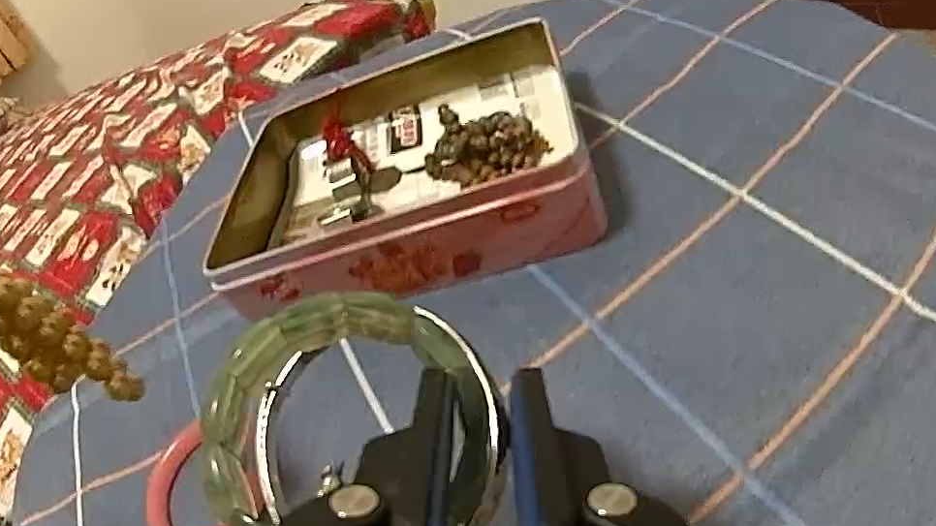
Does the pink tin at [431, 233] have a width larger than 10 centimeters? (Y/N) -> Y
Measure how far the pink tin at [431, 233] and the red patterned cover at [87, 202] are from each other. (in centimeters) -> 47.2 centimeters
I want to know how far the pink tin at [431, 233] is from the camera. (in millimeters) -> 258 millimeters
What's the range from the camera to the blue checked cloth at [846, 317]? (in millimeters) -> 187 millimeters
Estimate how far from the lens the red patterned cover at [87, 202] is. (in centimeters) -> 52.9 centimeters
